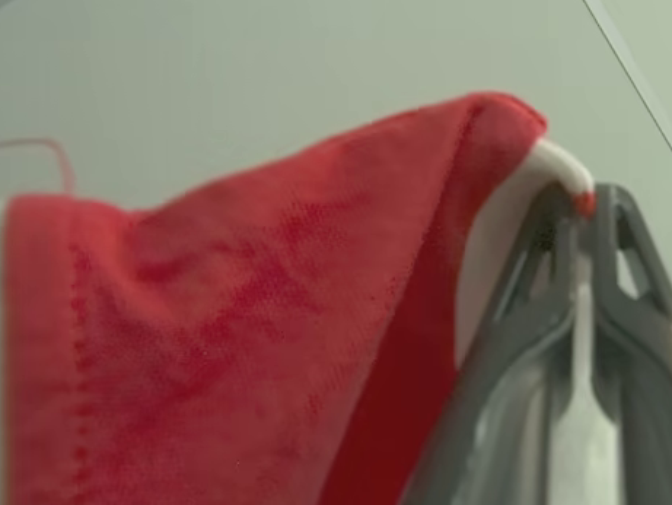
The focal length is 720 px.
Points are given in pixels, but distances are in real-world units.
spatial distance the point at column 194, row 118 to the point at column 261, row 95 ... 5.5 centimetres
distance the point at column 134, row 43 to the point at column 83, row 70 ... 4.1 centimetres
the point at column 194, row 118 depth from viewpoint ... 62.1 centimetres
